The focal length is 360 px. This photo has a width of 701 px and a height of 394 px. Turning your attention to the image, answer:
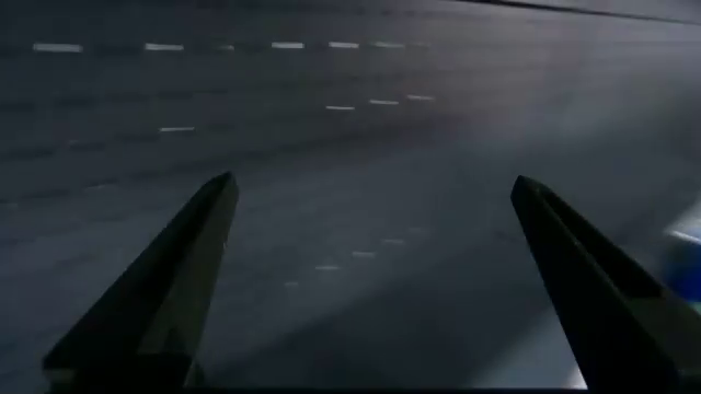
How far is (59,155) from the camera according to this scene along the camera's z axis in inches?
7.38

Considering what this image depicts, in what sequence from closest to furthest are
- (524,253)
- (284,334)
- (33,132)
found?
1. (33,132)
2. (284,334)
3. (524,253)

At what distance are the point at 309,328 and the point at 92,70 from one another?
0.300 metres

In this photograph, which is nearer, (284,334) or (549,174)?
(284,334)

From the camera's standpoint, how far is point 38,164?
0.184 metres

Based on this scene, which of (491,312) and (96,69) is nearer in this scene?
(96,69)

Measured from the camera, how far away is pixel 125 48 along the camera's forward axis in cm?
18.3

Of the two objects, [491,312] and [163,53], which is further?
[491,312]

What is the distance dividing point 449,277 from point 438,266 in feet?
0.064

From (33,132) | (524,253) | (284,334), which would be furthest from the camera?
(524,253)

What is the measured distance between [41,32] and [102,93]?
0.110 ft

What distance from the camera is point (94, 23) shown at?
0.559 feet

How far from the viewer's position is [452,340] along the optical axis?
391mm

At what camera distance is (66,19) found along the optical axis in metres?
0.164

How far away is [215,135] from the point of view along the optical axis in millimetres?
232

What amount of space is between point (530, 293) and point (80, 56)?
1.665 feet

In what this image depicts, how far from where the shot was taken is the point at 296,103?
10.08 inches

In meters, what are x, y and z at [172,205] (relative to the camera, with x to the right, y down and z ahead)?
(-0.116, 0.002, 0.237)

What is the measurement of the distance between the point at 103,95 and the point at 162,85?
0.029 m

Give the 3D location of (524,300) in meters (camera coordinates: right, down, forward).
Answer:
(0.223, 0.125, 0.455)

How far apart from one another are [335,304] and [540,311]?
25.7 centimetres

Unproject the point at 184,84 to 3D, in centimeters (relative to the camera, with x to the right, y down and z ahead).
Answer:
(-9.5, -6.8, 20.8)

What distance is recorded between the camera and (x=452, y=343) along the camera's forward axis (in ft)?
1.276
